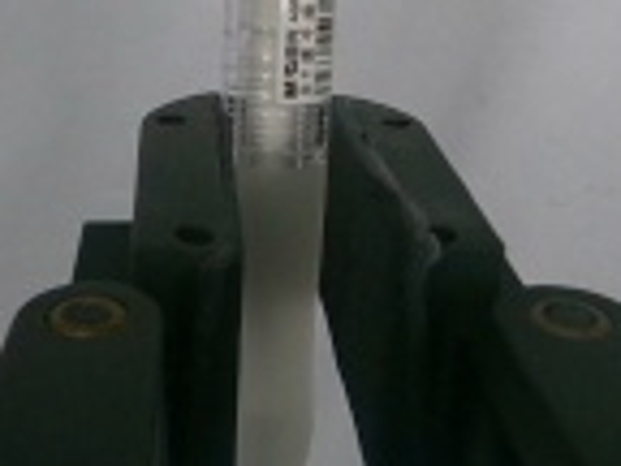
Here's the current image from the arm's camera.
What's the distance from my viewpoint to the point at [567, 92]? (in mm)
about 179mm
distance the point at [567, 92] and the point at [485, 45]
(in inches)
about 0.7in
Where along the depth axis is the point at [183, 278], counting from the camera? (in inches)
about 3.1in
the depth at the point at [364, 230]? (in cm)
about 9.6cm
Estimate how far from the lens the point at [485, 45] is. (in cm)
about 17.7cm
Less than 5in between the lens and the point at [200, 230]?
yep
